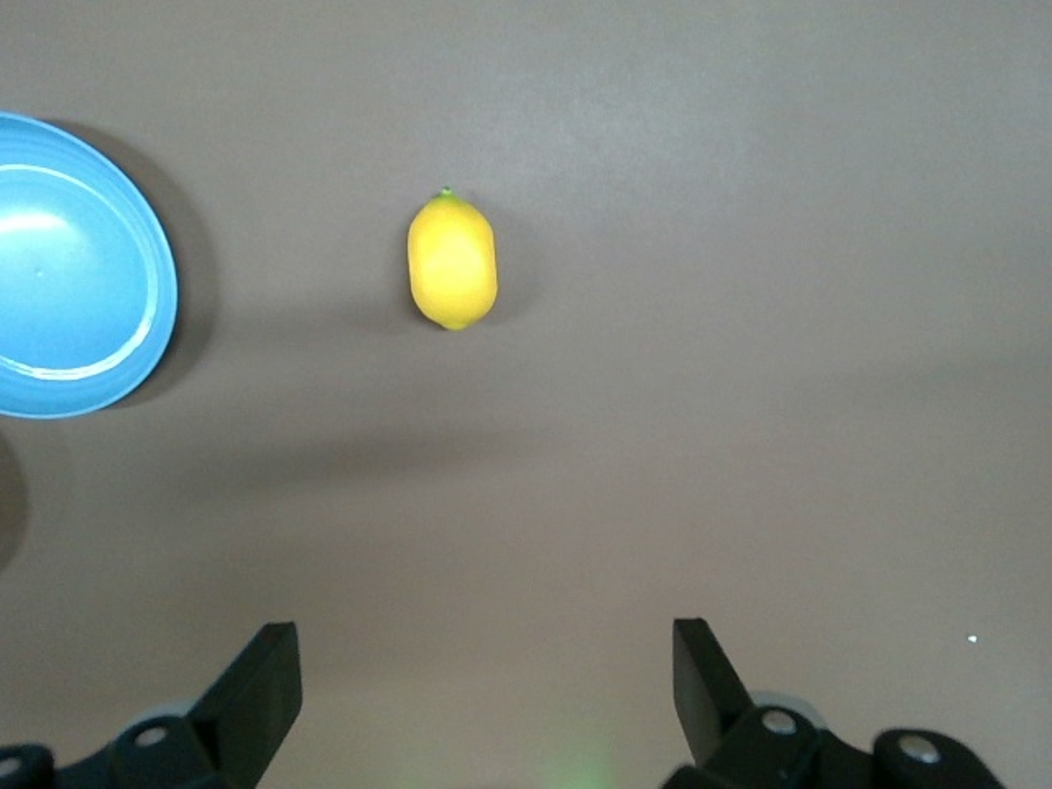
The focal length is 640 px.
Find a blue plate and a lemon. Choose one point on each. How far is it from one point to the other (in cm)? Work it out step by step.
Blue plate: at (89, 295), depth ≈ 43.5 cm
Lemon: at (451, 237), depth ≈ 39.8 cm
Gap in the image plane ≈ 25.6 cm
Depth gap = 43.5 − 39.8 = 3.7 cm
Distance = √(gap in the image plane² + depth gap²) = √(25.6² + 3.7²) = 25.9 cm
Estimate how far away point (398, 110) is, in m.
0.429
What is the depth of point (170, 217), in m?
0.435
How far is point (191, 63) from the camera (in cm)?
41.1
